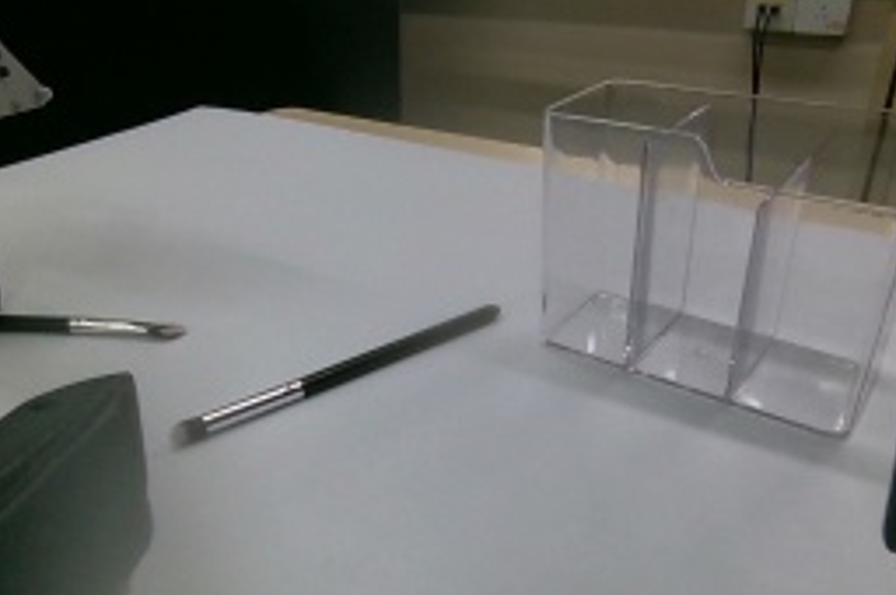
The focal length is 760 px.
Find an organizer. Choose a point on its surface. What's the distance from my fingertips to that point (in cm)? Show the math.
Where the fingertips would meet: pixel (507, 392), depth ≈ 11.2 cm
Organizer: pixel (733, 201), depth ≈ 25.2 cm
Forward = object depth − fingertip depth = 25.2 − 11.2 = 14.0 cm
Right of the fingertips ≈ 8.6 cm
Down from the fingertips ≈ -5.5 cm
Total distance = √(forward² + right² + down²) = √(14.0² + 8.6² + (-5.5)²) = 17.3 cm
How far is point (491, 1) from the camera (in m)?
1.644
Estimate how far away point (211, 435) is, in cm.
28.8
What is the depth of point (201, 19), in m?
1.164
